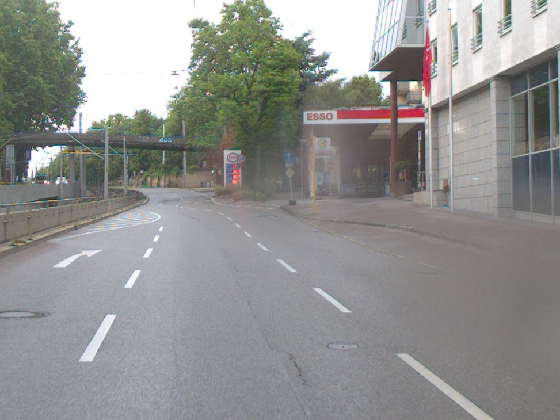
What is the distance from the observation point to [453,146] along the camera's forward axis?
4176 centimetres

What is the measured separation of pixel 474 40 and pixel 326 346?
29.7 meters

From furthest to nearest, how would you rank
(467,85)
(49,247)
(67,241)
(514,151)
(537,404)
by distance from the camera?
(467,85), (514,151), (67,241), (49,247), (537,404)

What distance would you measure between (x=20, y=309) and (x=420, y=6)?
37.6 metres

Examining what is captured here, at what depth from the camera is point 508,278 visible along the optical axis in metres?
16.7

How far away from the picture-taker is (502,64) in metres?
33.9

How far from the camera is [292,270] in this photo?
17906 mm

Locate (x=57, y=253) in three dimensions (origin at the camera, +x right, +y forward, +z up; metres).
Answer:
(-5.09, 21.02, -0.95)

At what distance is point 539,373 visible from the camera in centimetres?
818

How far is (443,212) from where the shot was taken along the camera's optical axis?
121 feet

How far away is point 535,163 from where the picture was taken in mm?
32521

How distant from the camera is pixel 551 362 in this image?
8.72 meters

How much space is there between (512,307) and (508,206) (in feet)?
73.6

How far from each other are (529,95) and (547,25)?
134 inches

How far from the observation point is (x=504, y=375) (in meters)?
7.99

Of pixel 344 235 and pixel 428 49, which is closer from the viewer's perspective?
pixel 344 235

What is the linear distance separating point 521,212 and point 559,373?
2659 cm

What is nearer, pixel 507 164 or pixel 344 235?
pixel 344 235

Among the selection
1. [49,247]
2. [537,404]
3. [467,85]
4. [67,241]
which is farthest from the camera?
[467,85]

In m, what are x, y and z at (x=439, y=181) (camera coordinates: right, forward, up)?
(7.49, 44.14, 1.29)

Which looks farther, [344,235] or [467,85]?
[467,85]

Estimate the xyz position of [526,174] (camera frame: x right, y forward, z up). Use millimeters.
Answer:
(9014, 34610, 1257)

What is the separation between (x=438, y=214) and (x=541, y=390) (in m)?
28.6
